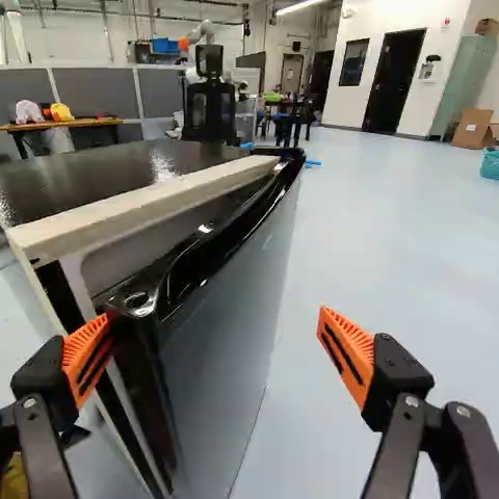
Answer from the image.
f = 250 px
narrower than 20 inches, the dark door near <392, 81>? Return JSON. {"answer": false}
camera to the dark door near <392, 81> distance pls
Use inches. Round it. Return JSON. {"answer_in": 210}
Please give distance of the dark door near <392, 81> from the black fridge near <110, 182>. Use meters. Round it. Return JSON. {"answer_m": 7.49}
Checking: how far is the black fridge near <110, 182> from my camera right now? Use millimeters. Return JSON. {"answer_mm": 303}
